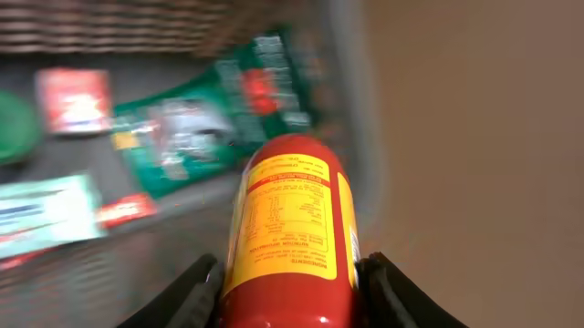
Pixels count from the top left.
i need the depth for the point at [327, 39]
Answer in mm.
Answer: 309 millimeters, roughly.
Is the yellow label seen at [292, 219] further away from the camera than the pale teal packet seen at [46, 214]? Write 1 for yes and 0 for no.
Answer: 0
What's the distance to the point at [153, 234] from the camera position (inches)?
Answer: 14.8 inches, roughly.
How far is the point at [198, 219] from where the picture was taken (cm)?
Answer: Its depth is about 40.1 centimeters.
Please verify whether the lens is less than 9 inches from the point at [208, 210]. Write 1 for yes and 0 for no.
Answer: 0
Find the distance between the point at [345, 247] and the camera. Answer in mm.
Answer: 84 millimeters, roughly.
